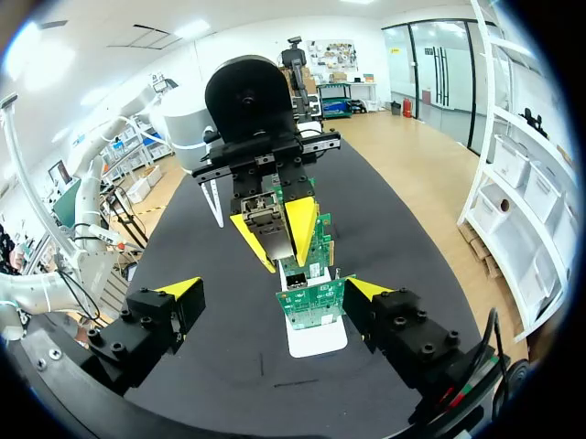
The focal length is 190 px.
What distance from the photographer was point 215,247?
402 mm

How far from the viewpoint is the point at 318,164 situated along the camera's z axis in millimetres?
587

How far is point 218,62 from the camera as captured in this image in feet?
9.260

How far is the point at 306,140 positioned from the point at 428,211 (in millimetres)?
1596

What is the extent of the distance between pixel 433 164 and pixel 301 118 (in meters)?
1.794

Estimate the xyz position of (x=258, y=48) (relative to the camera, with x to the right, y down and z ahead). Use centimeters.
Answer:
(-44.0, -322.3, 270.8)

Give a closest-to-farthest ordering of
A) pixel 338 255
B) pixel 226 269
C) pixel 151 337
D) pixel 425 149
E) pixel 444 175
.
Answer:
pixel 151 337
pixel 338 255
pixel 226 269
pixel 444 175
pixel 425 149

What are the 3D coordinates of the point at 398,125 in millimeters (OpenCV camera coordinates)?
(2081, -1565, 2718)

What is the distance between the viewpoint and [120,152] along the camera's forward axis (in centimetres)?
235.1

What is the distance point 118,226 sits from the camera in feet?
6.845

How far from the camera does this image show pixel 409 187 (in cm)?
149.7

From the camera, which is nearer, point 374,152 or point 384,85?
point 374,152

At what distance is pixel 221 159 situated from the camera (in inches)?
6.18

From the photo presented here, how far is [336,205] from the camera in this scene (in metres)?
0.426

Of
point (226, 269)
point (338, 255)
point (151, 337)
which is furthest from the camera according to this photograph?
point (226, 269)

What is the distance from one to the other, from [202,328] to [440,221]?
1.630m

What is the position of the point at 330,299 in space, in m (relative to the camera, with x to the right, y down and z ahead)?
(0.046, 0.081, 0.167)

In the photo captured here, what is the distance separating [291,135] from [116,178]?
6432 mm

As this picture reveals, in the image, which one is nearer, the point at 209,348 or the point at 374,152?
the point at 209,348

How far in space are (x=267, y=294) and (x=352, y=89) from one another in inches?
181.84

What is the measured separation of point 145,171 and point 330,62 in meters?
4.420

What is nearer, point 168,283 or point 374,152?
point 168,283

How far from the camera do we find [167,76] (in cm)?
284.1
